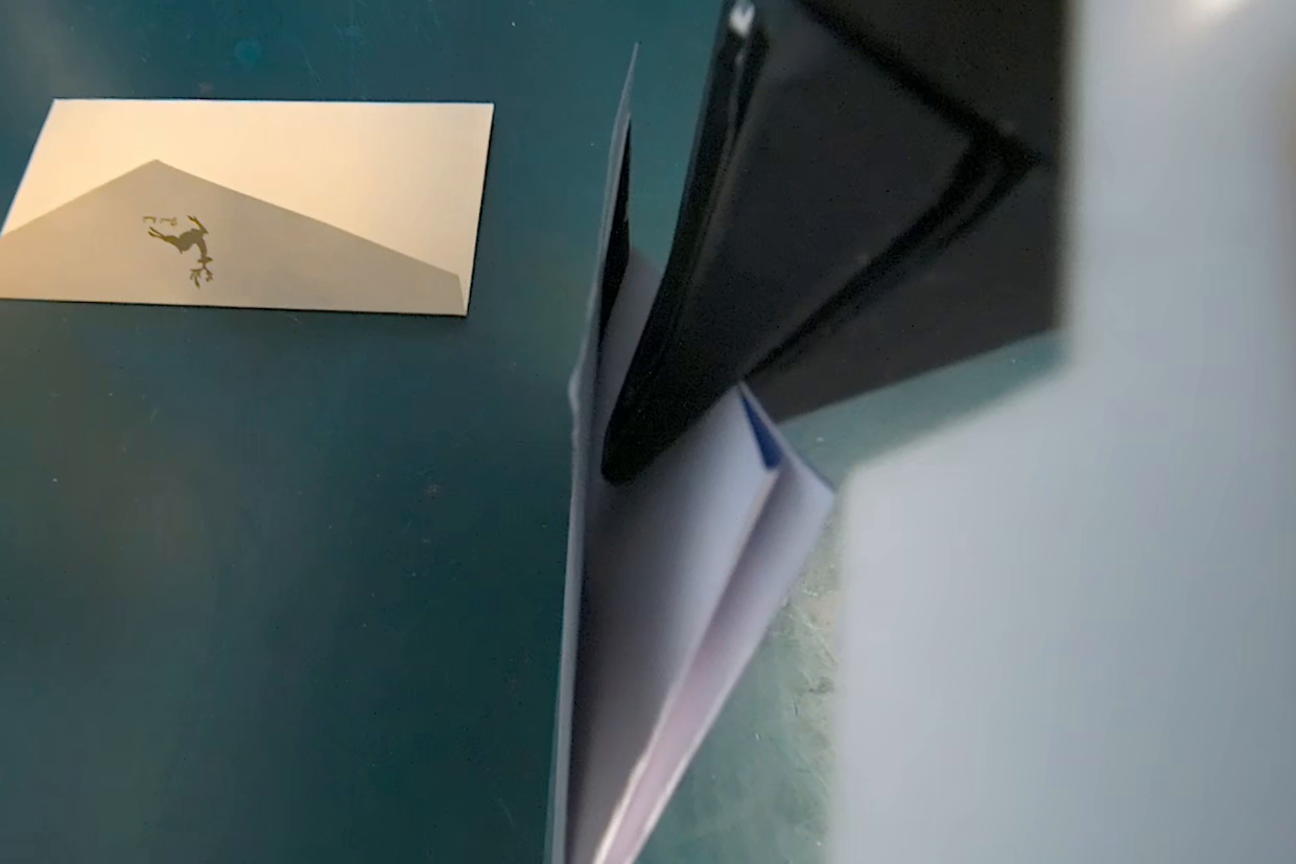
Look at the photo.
How long would the cream envelope at pixel 182,201 be if I held it up to a ruler?
[A] 44.2 centimeters
[B] 21.1 centimeters
B

distance camera the cream envelope at pixel 182,201
[A] 27.0 centimeters
[B] 14.8 centimeters
[C] 8.1 centimeters
A

